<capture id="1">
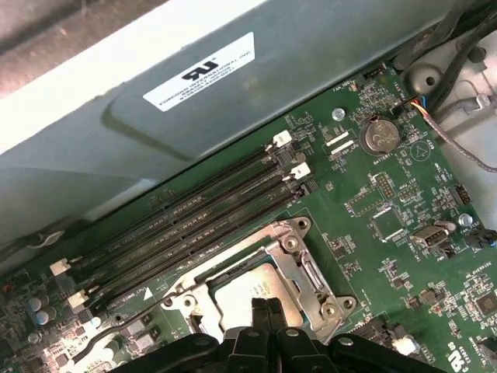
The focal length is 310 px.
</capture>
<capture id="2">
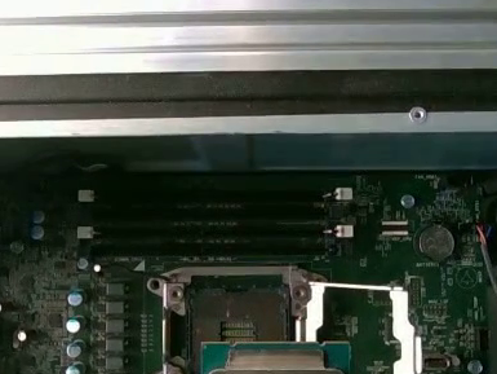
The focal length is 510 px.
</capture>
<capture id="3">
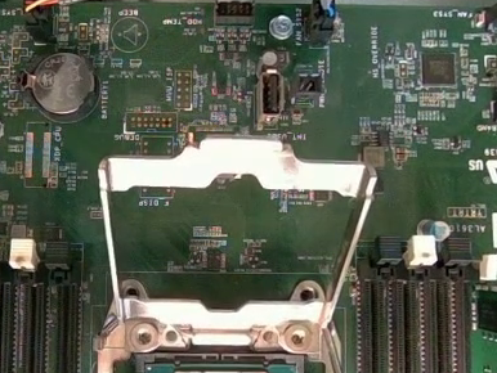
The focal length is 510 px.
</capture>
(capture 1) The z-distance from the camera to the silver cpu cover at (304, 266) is 17.9 cm.
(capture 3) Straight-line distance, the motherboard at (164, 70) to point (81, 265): 6.9 cm.
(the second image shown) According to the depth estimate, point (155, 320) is 28.9 cm from the camera.
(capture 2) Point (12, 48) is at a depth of 32.5 cm.
